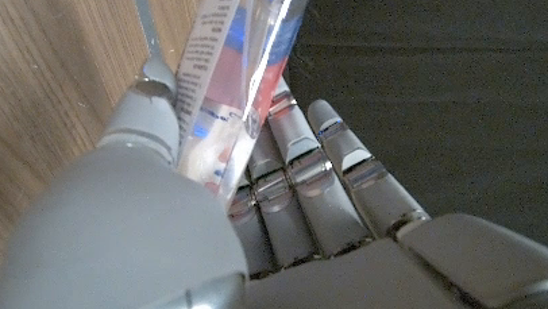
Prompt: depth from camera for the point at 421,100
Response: Approximately 0.555m

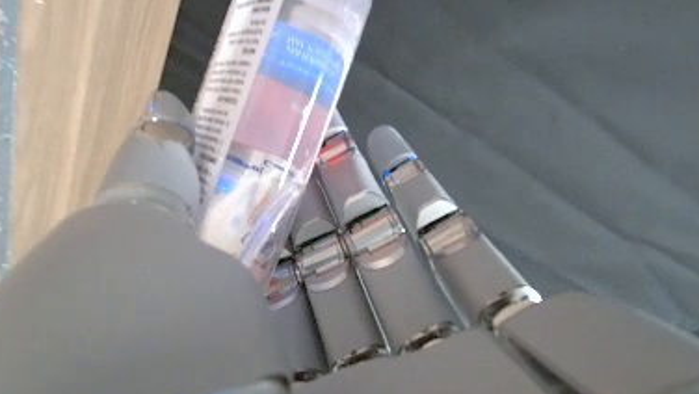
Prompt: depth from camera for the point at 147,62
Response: Approximately 0.498m

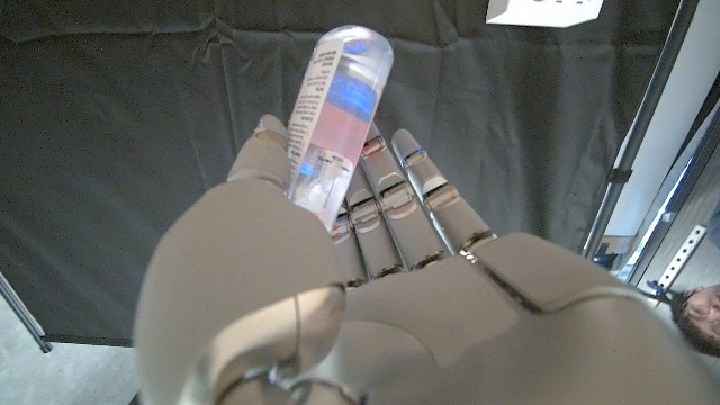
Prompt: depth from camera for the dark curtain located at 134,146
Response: Approximately 0.532m

